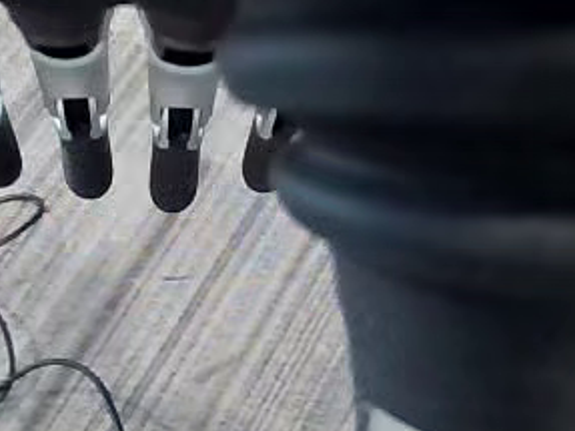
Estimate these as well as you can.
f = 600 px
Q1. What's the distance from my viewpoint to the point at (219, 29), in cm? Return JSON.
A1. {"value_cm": 7.0}

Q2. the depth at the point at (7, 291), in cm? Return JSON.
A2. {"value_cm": 56.2}

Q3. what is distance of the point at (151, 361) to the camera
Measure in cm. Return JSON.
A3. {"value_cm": 56.4}

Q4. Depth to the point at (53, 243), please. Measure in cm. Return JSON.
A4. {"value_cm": 59.2}

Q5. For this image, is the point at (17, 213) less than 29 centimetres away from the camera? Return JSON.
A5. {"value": false}

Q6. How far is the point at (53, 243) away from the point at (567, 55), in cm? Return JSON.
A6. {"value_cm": 60.6}

